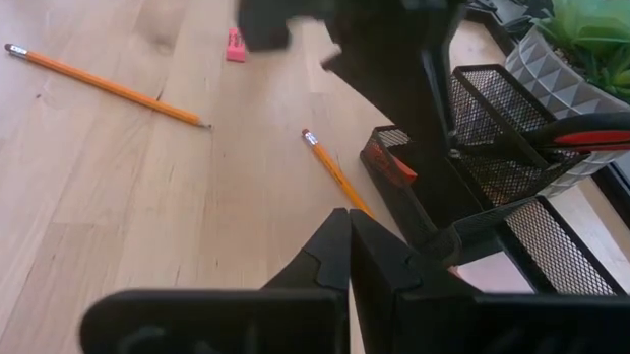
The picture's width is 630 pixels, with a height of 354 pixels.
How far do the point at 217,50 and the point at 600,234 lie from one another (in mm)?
442

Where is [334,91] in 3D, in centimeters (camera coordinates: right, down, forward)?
(2.2, -9.4, 36.3)

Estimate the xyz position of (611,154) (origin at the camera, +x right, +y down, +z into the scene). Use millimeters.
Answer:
(248, -19, 271)

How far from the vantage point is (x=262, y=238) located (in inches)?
9.50

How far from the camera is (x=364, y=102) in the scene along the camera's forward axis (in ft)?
1.190

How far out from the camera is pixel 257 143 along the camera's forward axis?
29.3 centimetres

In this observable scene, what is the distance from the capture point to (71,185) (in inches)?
9.06

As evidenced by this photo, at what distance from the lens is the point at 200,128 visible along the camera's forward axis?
0.288 meters

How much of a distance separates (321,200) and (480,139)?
0.445 ft

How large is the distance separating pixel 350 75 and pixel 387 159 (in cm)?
11.9

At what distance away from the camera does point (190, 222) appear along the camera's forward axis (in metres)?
0.235

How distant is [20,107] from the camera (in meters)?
0.257

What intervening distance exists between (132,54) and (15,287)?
8.96 inches

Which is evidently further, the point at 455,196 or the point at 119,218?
the point at 455,196

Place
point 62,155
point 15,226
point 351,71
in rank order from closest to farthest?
point 351,71 → point 15,226 → point 62,155

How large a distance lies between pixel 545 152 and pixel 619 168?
253mm

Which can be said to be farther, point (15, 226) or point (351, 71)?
point (15, 226)

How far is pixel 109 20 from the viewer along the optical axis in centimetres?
34.2

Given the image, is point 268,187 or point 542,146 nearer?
point 542,146

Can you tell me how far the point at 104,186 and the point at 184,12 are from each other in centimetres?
24.6

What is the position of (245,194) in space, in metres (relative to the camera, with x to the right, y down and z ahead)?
(-0.055, 0.013, 0.259)

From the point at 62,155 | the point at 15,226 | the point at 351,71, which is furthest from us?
the point at 62,155

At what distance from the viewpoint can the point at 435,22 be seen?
0.150 meters
